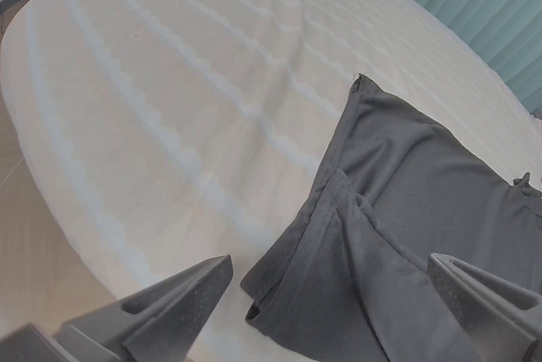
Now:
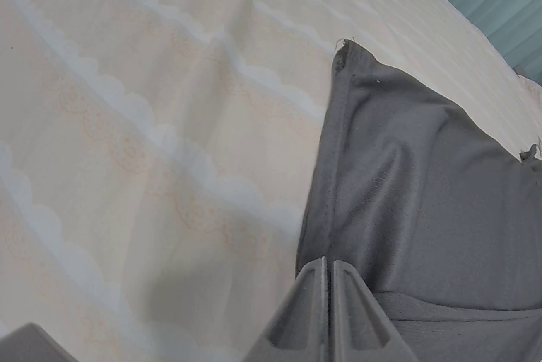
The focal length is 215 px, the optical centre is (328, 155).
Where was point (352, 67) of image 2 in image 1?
[362, 91]
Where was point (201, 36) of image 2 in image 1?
[271, 61]
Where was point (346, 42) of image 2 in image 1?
[360, 75]
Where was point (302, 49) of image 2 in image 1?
[331, 77]
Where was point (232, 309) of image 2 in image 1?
[271, 199]
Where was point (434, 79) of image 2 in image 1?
[430, 108]
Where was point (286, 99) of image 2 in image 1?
[318, 104]
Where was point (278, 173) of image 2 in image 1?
[309, 140]
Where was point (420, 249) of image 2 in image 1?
[393, 206]
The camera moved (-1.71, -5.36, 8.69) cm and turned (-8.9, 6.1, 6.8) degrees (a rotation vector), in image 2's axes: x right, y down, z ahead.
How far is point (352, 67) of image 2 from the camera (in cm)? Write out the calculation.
Same point in image 1: (362, 91)
Lens distortion: small
Corrected for the turn = (362, 91) rotated by (8.9, -6.1, -6.8) degrees = (330, 51)
Disparity in x = 330 − 352 = -22 px
Pixels from centre = 330 − 328 = 2 px
Depth = (focal length × move right − pixels from centre × move ahead) / disparity = (215 × (-1.71) − 2 × 8.69) / (-22) = (-367.65 − 17.38) / (-22) = -385.03 / (-22) = 17.5 cm
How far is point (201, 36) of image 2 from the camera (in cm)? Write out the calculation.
Same point in image 1: (271, 61)
Lens distortion: too large to triangulate
Estimated depth ≈ 13.0 cm
